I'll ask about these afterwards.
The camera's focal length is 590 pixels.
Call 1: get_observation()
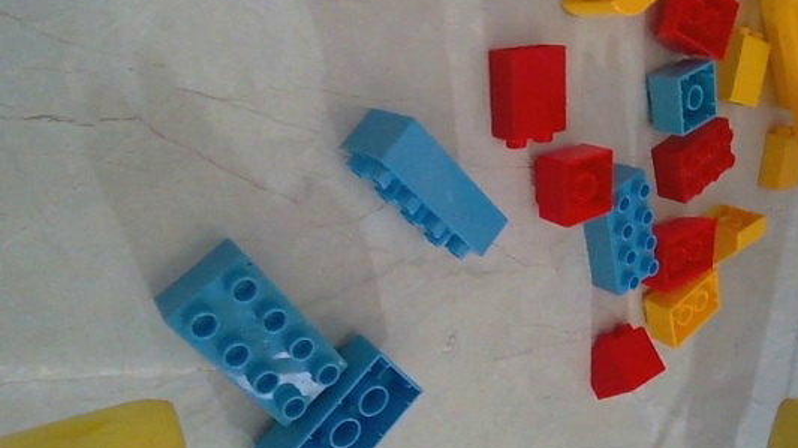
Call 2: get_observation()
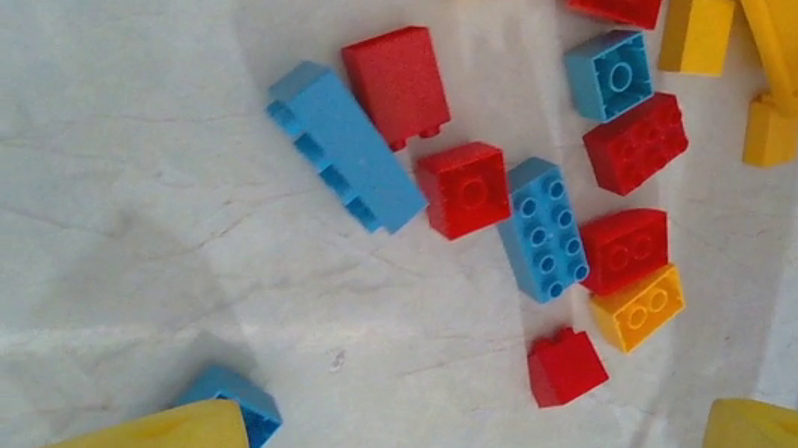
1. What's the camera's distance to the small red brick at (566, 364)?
Roughly 308 millimetres
